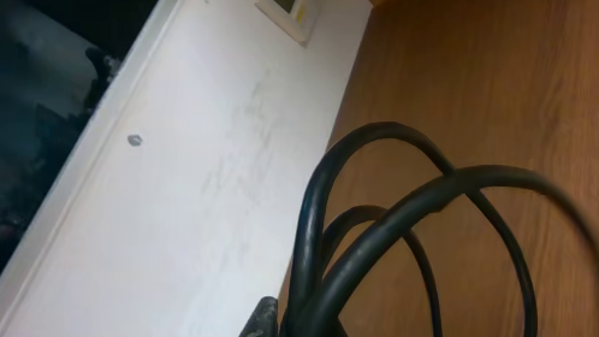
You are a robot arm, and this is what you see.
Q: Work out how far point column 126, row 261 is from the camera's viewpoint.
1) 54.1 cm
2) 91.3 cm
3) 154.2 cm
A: 1)
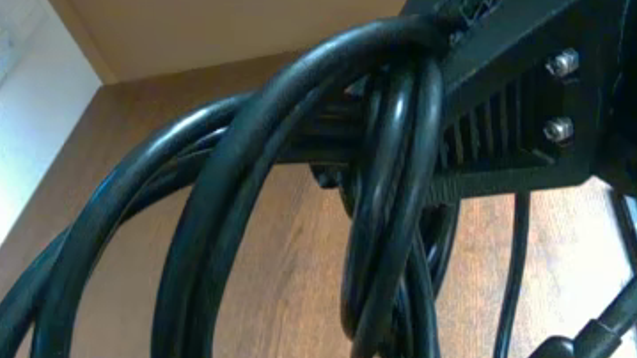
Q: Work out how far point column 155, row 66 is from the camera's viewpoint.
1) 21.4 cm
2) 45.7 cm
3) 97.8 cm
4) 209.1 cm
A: 3)
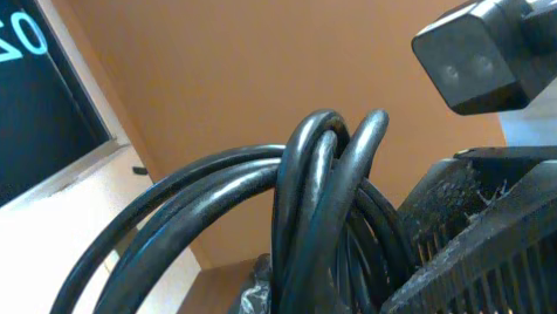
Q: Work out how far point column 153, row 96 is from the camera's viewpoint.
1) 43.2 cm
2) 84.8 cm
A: 2)
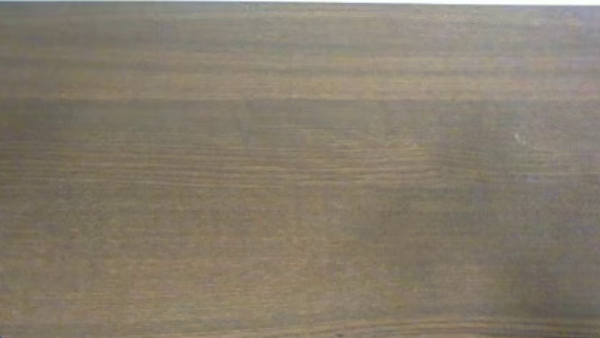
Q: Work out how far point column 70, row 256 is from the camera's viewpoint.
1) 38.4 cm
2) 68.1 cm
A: 1)
